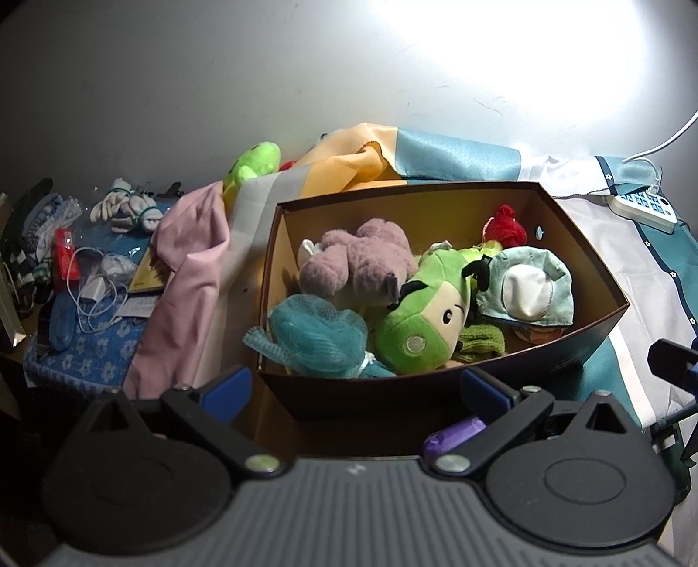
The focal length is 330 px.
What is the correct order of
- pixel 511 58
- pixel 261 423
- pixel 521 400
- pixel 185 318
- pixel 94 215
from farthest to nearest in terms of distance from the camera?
1. pixel 94 215
2. pixel 511 58
3. pixel 185 318
4. pixel 261 423
5. pixel 521 400

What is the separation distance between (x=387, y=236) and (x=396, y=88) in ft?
1.066

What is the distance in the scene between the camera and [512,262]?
0.309 meters

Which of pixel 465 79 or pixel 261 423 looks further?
pixel 465 79

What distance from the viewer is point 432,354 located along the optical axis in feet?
0.855

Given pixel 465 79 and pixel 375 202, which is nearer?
pixel 375 202

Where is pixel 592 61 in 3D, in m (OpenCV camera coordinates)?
(0.435, -0.427, 0.368)

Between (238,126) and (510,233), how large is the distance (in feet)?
1.697

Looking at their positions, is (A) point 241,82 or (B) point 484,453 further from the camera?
(A) point 241,82

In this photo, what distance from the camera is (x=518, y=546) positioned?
35 mm

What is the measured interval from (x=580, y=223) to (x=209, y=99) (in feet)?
2.304

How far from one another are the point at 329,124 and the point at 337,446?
1.708 ft

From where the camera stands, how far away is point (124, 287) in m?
0.472

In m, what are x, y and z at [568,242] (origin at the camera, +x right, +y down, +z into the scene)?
(0.235, -0.054, 0.309)

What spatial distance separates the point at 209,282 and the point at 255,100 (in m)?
0.379

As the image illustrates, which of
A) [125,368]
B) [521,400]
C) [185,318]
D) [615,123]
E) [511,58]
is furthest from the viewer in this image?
[615,123]

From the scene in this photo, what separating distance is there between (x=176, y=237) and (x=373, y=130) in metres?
0.371

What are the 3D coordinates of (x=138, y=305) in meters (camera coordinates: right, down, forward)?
(-0.360, 0.025, 0.439)

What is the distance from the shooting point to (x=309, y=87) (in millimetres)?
485

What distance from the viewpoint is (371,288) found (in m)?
0.251

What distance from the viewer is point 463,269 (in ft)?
0.952

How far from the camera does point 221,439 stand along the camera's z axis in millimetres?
66

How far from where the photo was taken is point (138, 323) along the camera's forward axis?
415mm
